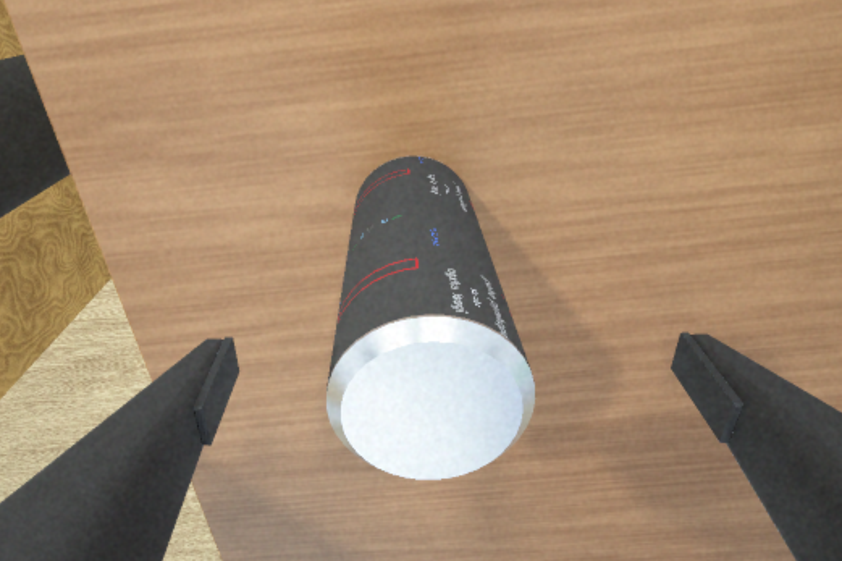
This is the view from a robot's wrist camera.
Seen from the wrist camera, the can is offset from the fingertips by 0.2 in left.
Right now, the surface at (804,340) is 10.8 in from the gripper tips.
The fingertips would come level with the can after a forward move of 0.6 in.
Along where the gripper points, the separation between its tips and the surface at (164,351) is 5.7 in.
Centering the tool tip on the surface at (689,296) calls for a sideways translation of 5.4 in right.
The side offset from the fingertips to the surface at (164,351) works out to 5.3 in left.
